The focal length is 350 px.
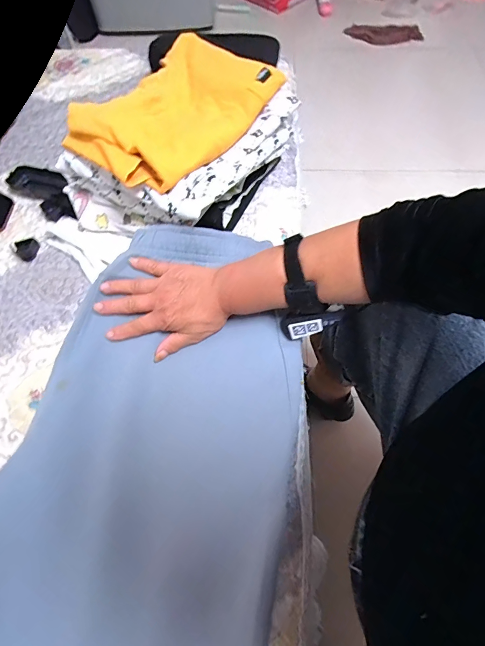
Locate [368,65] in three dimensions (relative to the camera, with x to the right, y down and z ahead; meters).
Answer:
(0.542, -1.108, 1.510)

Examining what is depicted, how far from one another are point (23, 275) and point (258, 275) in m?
0.38

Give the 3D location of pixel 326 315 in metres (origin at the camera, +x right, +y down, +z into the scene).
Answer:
(0.096, -0.009, 0.403)

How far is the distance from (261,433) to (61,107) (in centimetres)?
73.9

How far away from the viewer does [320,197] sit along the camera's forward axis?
3.698 ft

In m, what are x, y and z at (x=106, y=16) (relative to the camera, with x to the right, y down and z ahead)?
(-0.553, -1.246, 1.431)

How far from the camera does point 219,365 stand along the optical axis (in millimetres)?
446

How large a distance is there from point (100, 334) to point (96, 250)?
0.489 feet

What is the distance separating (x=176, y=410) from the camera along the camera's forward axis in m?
0.42

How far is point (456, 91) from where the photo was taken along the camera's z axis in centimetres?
154.3

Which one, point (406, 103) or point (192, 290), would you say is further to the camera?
point (406, 103)

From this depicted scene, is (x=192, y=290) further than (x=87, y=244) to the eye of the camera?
No

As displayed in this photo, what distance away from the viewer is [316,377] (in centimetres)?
68.7

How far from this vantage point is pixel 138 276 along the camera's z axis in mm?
448

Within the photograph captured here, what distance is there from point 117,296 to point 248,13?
163.7 cm

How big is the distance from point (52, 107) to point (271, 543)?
2.785ft

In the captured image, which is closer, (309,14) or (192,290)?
(192,290)

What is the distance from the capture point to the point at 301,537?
38.7 cm

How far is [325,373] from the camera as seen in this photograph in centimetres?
66.6

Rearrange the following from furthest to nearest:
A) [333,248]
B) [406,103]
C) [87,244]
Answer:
[406,103] > [87,244] > [333,248]

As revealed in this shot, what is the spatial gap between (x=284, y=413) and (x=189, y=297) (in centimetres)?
18.3

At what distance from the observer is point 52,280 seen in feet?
1.71

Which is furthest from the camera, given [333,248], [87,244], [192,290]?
[87,244]
